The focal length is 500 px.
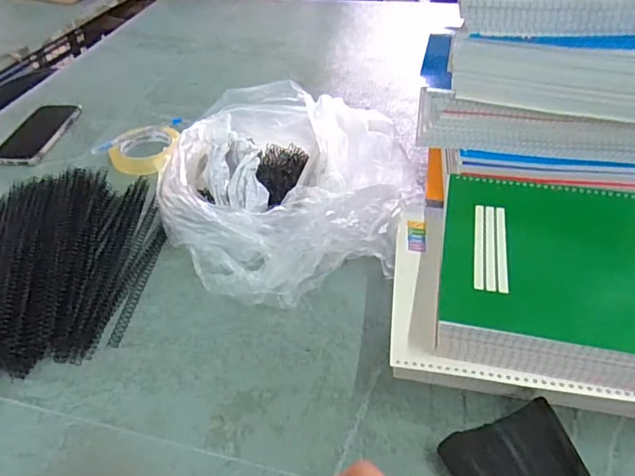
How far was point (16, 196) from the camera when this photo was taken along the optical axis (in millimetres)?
616

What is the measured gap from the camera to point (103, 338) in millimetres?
488

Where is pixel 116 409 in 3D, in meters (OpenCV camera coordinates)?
(-0.180, 0.154, 0.433)

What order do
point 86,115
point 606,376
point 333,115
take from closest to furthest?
point 606,376 < point 333,115 < point 86,115

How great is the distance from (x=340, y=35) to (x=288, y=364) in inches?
34.28

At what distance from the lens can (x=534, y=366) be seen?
38.3cm

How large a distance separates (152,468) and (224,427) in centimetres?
6.5

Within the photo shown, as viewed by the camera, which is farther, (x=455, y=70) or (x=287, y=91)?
(x=287, y=91)

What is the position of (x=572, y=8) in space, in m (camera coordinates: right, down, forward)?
(0.225, -0.203, 0.454)

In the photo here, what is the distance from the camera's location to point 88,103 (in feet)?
2.902

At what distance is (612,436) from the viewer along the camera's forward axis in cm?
41.7

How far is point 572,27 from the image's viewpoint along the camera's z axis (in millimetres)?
462

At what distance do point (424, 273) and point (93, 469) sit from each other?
33.5cm

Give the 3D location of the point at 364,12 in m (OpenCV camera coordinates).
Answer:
(0.114, -0.558, 1.235)

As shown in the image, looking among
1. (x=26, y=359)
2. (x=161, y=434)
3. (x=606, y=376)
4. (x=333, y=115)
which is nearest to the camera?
(x=606, y=376)

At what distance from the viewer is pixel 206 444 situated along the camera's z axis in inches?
16.12

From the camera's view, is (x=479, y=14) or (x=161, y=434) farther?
(x=479, y=14)

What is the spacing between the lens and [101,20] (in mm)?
1886

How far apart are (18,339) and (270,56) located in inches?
30.84

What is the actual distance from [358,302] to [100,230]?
32.4 centimetres

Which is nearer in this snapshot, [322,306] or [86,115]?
[322,306]

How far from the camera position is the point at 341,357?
0.476 m

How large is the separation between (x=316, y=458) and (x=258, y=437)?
0.167 feet
